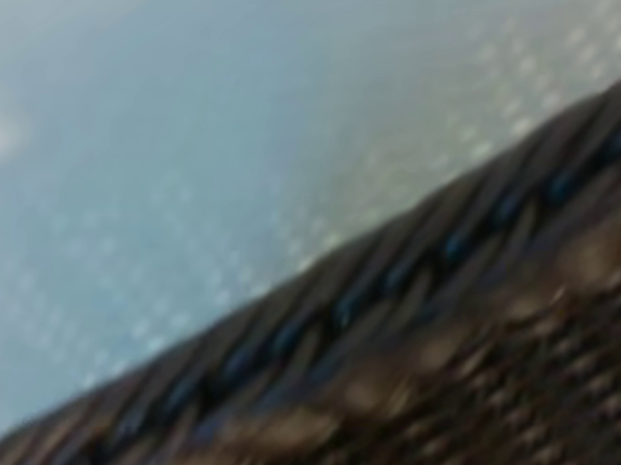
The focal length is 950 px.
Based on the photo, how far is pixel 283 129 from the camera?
0.832 feet

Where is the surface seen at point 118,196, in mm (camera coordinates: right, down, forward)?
(-51, -9, 254)

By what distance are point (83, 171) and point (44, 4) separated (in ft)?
0.146

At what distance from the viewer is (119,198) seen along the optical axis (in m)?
0.254

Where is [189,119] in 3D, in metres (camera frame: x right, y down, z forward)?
(-0.032, -0.030, 0.253)

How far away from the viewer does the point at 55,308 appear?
0.835 feet

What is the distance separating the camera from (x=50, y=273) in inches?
10.02

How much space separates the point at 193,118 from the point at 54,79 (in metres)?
0.037

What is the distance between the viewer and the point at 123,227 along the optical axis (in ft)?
0.833

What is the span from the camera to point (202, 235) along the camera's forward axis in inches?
10.01

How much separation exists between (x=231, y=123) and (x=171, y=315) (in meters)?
0.054

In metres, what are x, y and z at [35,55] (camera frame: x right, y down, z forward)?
(-0.072, -0.046, 0.252)

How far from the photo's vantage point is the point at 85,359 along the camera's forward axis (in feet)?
0.833

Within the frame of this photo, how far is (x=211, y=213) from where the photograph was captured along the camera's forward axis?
0.834ft

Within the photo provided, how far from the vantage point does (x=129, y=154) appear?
0.253 meters
